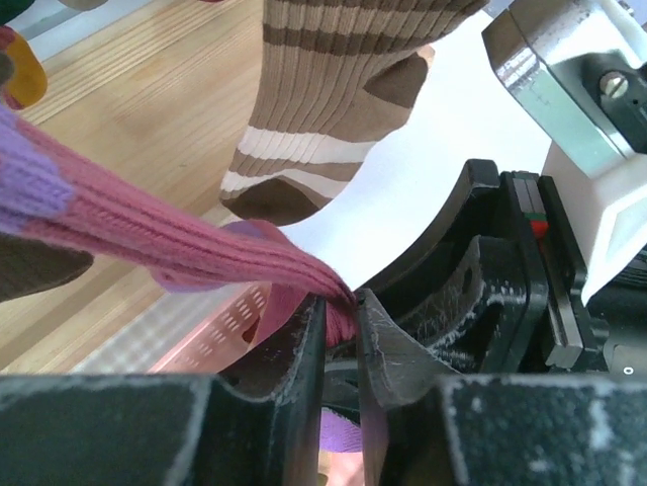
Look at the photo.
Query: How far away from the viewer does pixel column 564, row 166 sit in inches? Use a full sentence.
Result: The photo places pixel column 564, row 166 at a depth of 5.0 inches.
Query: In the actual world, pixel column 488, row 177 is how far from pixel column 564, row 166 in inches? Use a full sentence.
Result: The real-world distance between pixel column 488, row 177 and pixel column 564, row 166 is approximately 1.0 inches.
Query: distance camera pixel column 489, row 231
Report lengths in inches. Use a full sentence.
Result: The depth of pixel column 489, row 231 is 5.9 inches.
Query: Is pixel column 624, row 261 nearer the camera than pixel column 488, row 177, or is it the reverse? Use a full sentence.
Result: Weighing pixel column 624, row 261 against pixel column 488, row 177 for camera distance, the nearer is pixel column 624, row 261.
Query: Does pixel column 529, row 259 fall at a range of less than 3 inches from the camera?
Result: no
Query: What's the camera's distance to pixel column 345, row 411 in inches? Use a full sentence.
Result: The distance between the camera and pixel column 345, row 411 comes out to 7.2 inches.
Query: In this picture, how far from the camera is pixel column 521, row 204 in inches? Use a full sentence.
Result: The camera depth at pixel column 521, row 204 is 5.3 inches.
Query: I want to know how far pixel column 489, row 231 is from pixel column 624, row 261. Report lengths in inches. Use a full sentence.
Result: The Euclidean distance from pixel column 489, row 231 to pixel column 624, row 261 measures 1.8 inches.
